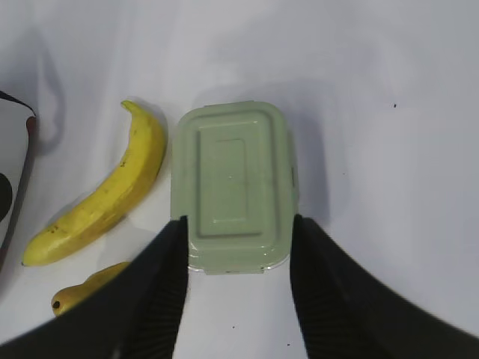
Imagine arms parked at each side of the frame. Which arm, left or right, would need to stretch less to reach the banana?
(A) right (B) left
(B) left
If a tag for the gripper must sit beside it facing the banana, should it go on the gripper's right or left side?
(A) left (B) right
(A) left
